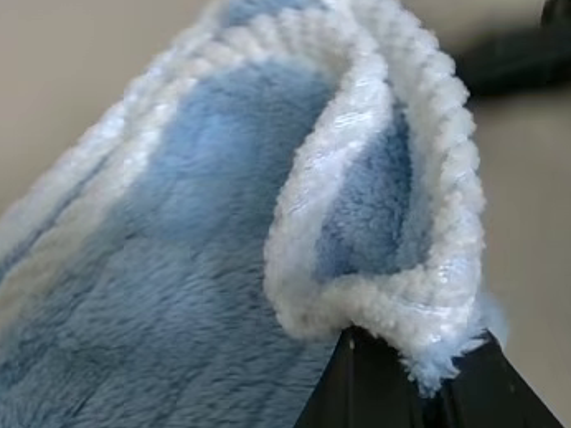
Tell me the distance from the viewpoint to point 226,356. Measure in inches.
4.1 in
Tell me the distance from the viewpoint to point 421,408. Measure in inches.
2.6 in
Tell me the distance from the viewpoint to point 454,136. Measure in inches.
3.4 in
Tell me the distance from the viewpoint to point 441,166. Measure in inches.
3.3 in
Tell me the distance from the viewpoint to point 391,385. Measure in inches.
2.6 in
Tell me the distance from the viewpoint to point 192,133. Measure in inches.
4.9 in
